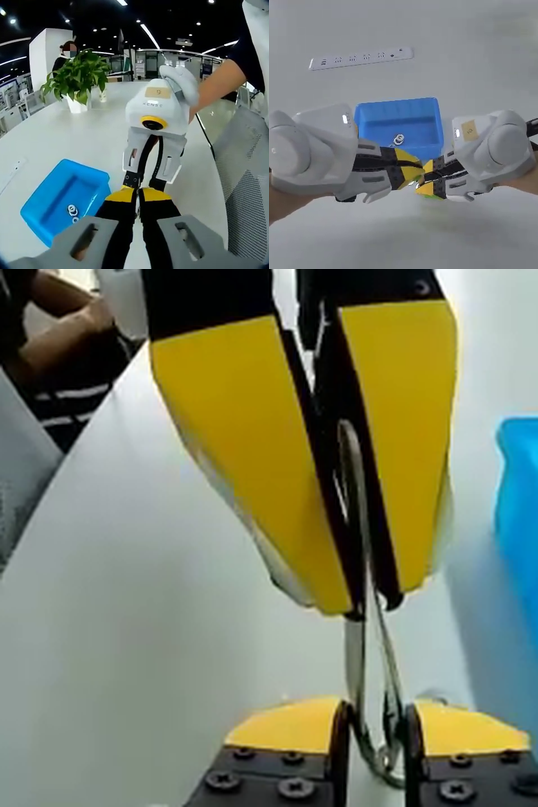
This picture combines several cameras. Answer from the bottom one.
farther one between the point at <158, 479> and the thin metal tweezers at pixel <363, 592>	The point at <158, 479>.
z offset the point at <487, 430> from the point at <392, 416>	19.4 cm.
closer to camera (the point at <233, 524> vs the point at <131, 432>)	The point at <233, 524>.
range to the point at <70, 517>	24.7 cm.
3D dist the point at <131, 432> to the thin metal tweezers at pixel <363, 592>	27.0 cm.
